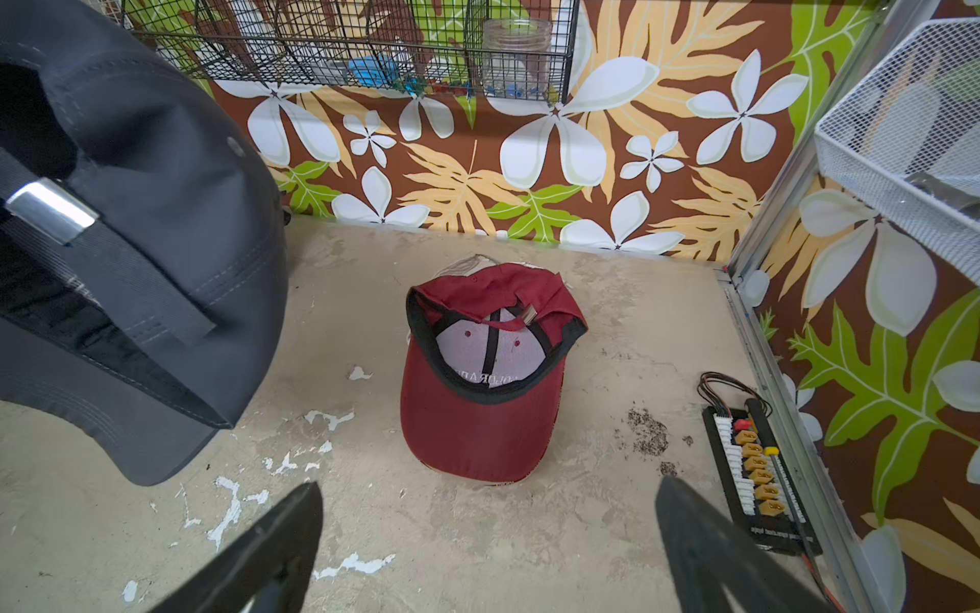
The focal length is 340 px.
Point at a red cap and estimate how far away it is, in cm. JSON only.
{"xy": [498, 324], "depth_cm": 43.0}
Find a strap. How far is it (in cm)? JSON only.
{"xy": [107, 262], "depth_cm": 16.1}
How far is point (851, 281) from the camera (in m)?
0.434
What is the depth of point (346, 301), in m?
0.576
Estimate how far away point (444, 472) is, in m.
0.393
